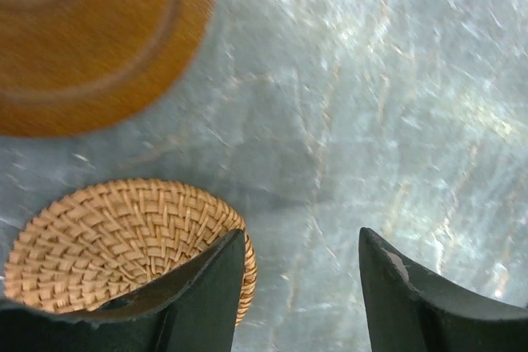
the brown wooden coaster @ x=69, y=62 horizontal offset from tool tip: Left: 3 inches.
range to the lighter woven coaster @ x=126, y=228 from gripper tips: 3 inches.
